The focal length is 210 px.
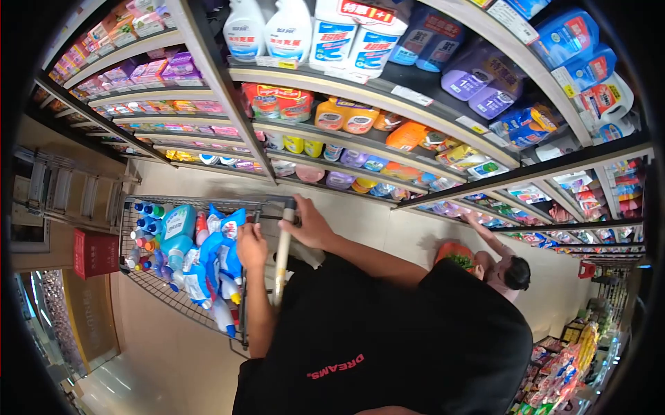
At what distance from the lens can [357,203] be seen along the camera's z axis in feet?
5.133

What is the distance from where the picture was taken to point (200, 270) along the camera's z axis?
1.806 ft

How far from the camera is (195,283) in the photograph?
552 mm

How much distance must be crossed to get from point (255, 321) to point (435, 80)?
0.759 meters

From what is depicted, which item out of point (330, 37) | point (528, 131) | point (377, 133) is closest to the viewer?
point (330, 37)

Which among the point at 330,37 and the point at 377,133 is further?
the point at 377,133

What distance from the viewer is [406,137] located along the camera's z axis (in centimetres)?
63.6

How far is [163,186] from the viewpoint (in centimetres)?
139.3

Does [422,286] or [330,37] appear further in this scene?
[422,286]

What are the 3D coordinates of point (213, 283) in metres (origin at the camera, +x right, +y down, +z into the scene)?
(-0.383, 0.228, 0.572)

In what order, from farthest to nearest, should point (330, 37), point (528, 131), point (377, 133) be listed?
point (377, 133)
point (528, 131)
point (330, 37)

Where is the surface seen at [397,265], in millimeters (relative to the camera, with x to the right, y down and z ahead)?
(136, 116, 440)

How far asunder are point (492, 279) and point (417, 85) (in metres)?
1.456

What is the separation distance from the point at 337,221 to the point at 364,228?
0.210 metres

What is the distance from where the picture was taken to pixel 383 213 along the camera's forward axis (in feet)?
5.149

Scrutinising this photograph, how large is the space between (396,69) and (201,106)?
65.4 cm

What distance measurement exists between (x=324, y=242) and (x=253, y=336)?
11.10 inches

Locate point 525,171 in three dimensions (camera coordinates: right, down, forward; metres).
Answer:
(0.735, -0.159, 0.562)

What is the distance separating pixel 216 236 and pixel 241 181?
0.976 metres

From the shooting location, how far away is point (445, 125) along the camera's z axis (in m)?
0.471

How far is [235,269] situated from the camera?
2.173ft

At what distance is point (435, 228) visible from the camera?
5.785 feet
